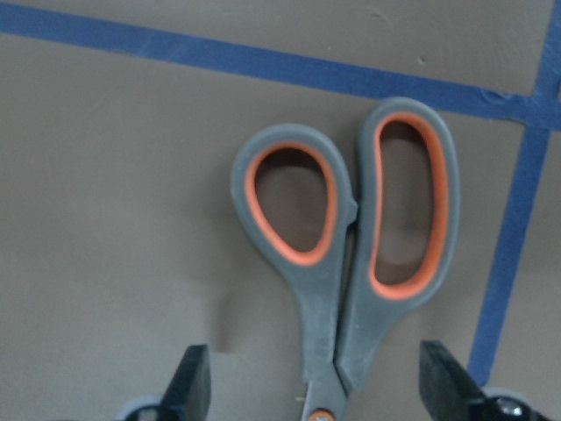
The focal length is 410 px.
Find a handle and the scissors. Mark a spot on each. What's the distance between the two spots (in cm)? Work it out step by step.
Handle: pixel (377, 304), depth ≈ 15.0 cm
Scissors: pixel (342, 335), depth ≈ 15.2 cm
Gap across the image ≈ 1.7 cm
Depth gap = 15.2 - 15.0 = 0.2 cm
Straight-line distance = sqrt(gap across the image^2 + depth gap^2) = sqrt(1.7^2 + 0.2^2) = 1.7 cm
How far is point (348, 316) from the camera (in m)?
0.15
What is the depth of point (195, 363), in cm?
13.4
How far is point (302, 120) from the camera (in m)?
0.14
